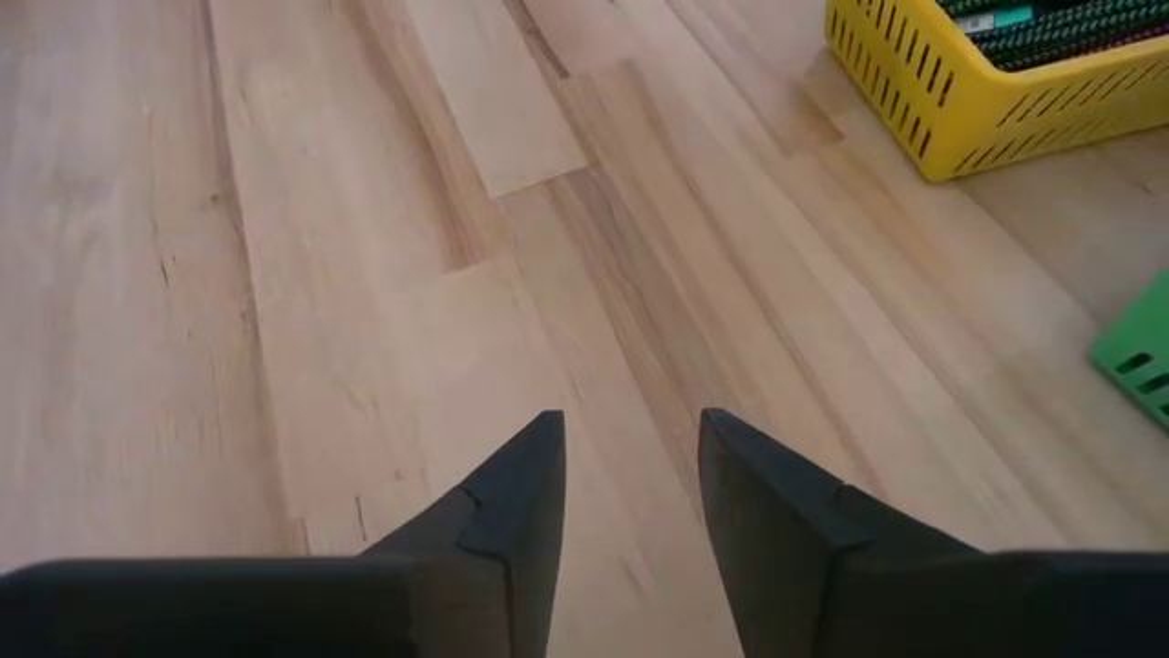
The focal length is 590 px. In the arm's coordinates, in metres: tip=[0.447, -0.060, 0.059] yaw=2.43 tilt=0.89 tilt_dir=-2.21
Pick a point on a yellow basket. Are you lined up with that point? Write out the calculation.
Yellow basket: at (976, 117)
Spot straight below the gripper: (637, 518)
Error right in the picture: about 0.111 m
Error up in the picture: about 0.112 m
Picture right, in the arm's axes = (cos(yaw), sin(yaw)) = (cos(2.43), sin(2.43)) = (-0.757, 0.653)
Picture up, in the arm's axes = (-sin(yaw), cos(yaw)) = (-0.653, -0.757)
Move = error right * picture right + error up * picture up = 0.111 * (-0.757, 0.653) + 0.112 * (-0.653, -0.757) = (-0.157, -0.012) m
Target = tip + move = (0.447, -0.060) + (-0.157, -0.012) = (0.290, -0.072) m
Length of the move = sqrt((-0.157)^2 + (-0.012)^2) = 0.157 m
Lined up (within 0.02 m)? 0.157 >= 0.02, so no
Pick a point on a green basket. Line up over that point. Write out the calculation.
Green basket: at (1129, 350)
Spot straight below the gripper: (637, 518)
Error right in the picture: about 0.138 m
Error up in the picture: about 0.039 m
Picture right, in the arm's axes = (cos(yaw), sin(yaw)) = (cos(2.43), sin(2.43)) = (-0.757, 0.653)
Picture up, in the arm's axes = (-sin(yaw), cos(yaw)) = (-0.653, -0.757)
Move = error right * picture right + error up * picture up = 0.138 * (-0.757, 0.653) + 0.039 * (-0.653, -0.757) = (-0.130, 0.061) m
Target = tip + move = (0.447, -0.060) + (-0.130, 0.061) = (0.317, 0.001) m
Length of the move = sqrt((-0.130)^2 + 0.061^2) = 0.144 m
Already lined up (within 0.02 m)? 0.144 >= 0.02, so no
